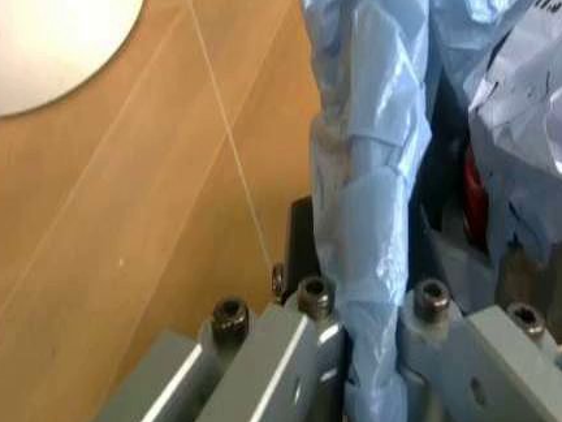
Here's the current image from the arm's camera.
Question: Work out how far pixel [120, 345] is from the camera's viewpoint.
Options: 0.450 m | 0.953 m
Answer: 0.450 m

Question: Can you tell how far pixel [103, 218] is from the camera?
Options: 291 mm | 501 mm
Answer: 501 mm

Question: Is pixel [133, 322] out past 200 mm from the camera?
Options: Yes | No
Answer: Yes

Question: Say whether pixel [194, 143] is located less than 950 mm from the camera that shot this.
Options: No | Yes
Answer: Yes

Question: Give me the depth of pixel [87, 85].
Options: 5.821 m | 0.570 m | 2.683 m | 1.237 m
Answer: 0.570 m

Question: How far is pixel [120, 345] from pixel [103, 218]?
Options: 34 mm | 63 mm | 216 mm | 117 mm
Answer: 117 mm

